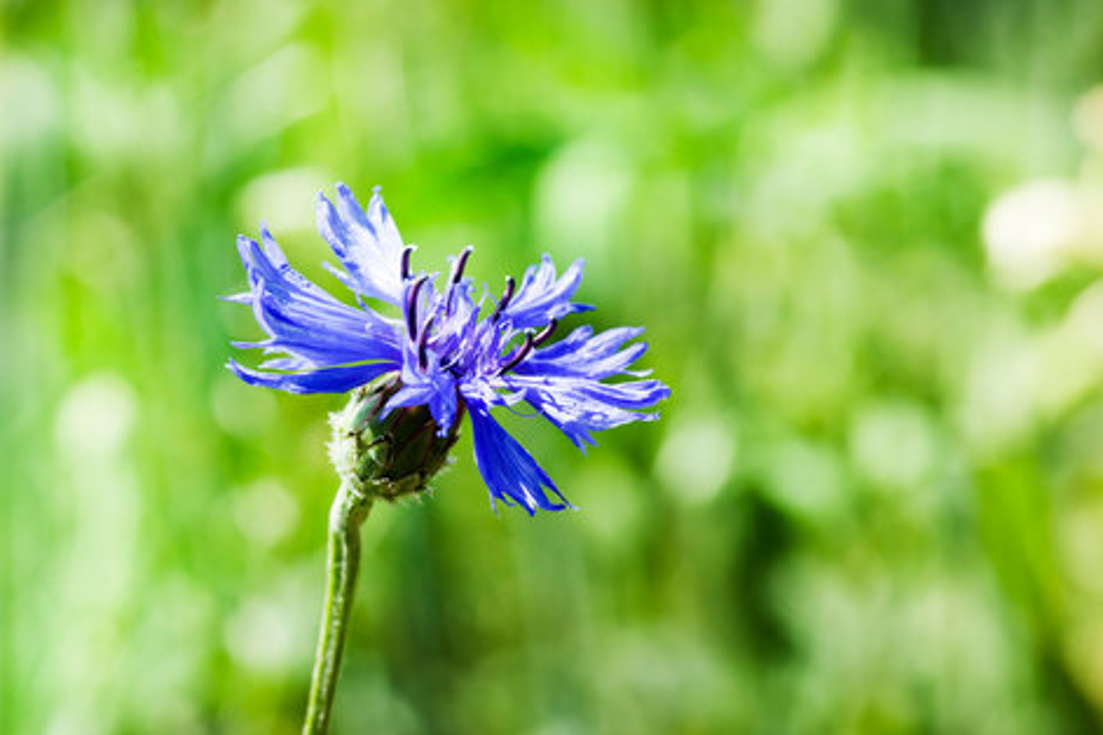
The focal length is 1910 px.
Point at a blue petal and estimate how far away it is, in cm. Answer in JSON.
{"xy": [312, 378], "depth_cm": 17.2}
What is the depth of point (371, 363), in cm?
18.0
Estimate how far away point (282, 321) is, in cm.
17.1
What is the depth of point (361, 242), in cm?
18.2
